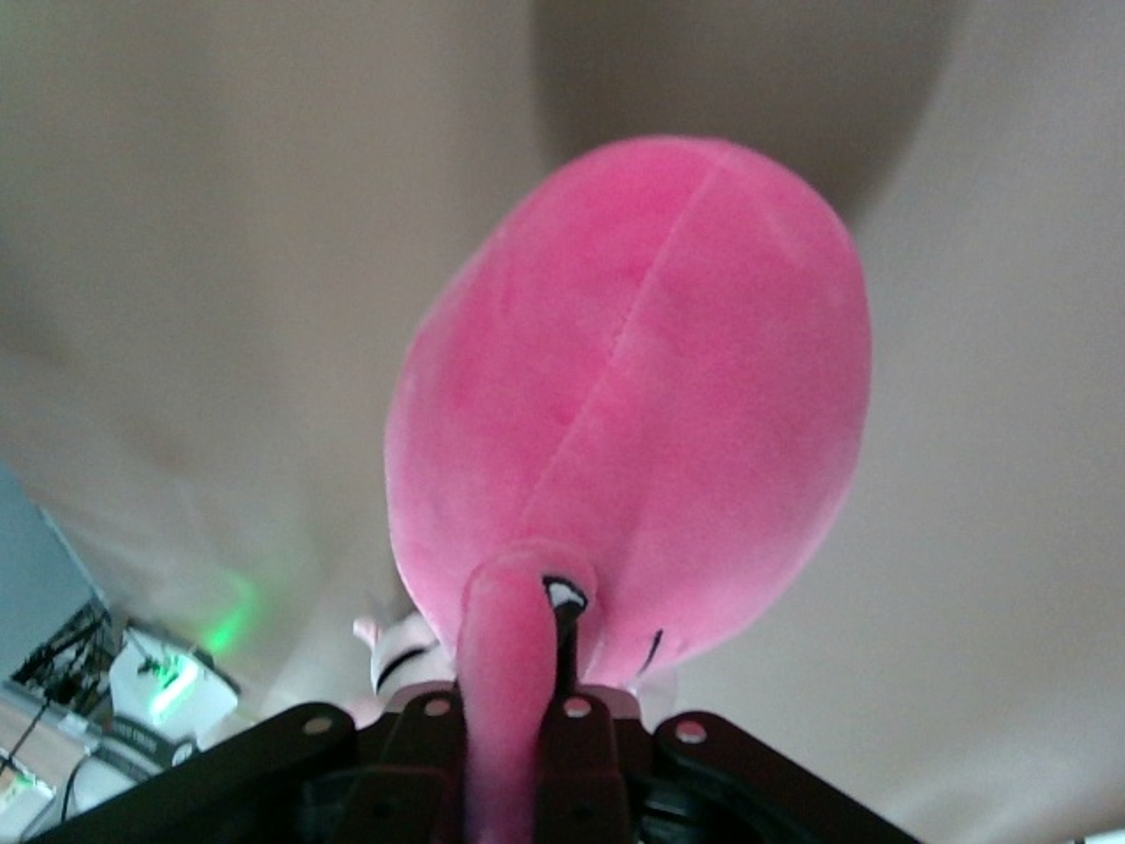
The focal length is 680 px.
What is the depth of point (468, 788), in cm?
10.7
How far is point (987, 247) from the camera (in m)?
0.249
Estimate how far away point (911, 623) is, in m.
0.391
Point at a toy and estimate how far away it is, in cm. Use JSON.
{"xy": [653, 389], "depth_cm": 15.4}
